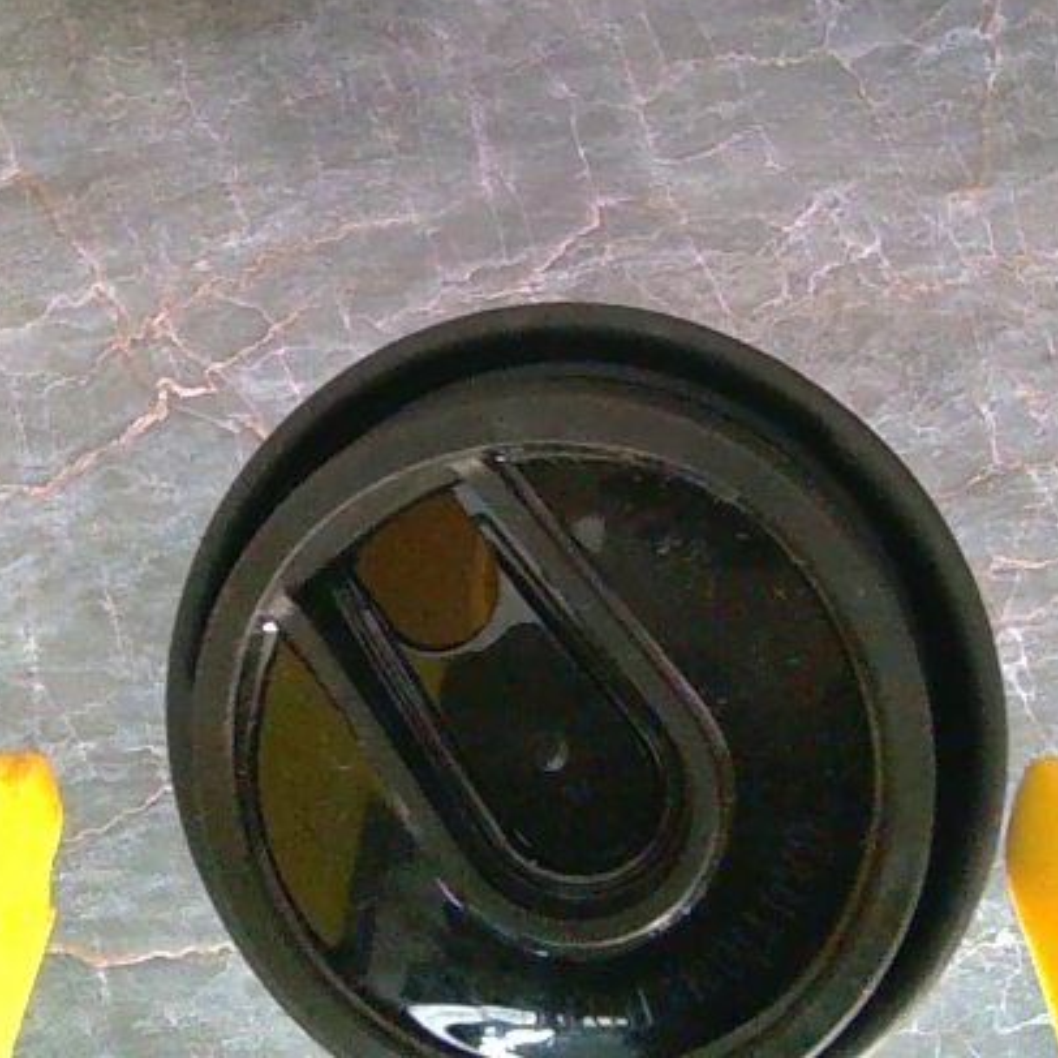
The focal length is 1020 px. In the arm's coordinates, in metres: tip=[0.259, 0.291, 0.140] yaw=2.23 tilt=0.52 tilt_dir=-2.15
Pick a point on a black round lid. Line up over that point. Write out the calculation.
Black round lid: at (590, 704)
Going straight down, the gripper lands at: (544, 796)
Offset right in the picture: about 0.005 m
Offset up in the picture: about 0.009 m
Picture right, in the arm's axes = (cos(yaw), sin(yaw)) = (cos(2.23), sin(2.23)) = (-0.612, 0.790)
Picture up, in the arm's axes = (-sin(yaw), cos(yaw)) = (-0.790, -0.612)
Move = offset right * picture right + offset up * picture up = 0.005 * (-0.612, 0.790) + 0.009 * (-0.790, -0.612) = (-0.010, -0.002) m
Target = tip + move = (0.259, 0.291) + (-0.010, -0.002) = (0.249, 0.289) m
Distance to move = sqrt((-0.010)^2 + (-0.002)^2) = 0.010 m
Lined up to begin with (within 0.02 m)? 0.010 < 0.02, so yes
